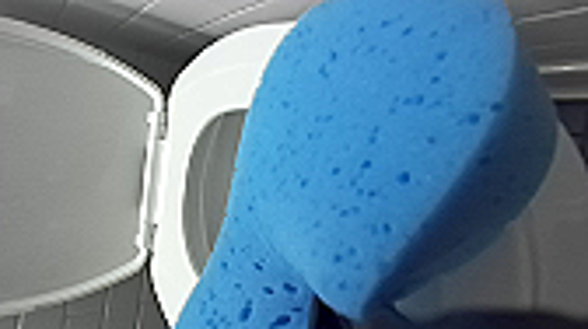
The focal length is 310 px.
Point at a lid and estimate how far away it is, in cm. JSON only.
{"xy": [78, 103], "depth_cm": 41.9}
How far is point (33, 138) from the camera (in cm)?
39.8
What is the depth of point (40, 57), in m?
0.392
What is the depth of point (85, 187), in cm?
43.0
